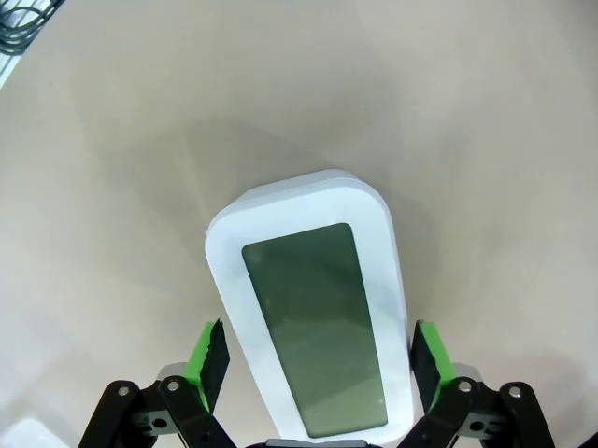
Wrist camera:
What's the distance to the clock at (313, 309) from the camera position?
11.5 centimeters.

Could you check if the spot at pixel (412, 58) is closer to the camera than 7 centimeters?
No.

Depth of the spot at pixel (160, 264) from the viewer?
15.6 centimeters.

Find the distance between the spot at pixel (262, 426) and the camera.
19.5 centimeters.

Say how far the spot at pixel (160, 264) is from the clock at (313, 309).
8.3 centimeters.

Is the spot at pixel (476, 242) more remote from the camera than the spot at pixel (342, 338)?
Yes.

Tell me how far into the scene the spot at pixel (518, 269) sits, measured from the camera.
14.2 centimeters.

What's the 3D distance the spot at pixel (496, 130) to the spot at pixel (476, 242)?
5.2 centimeters.

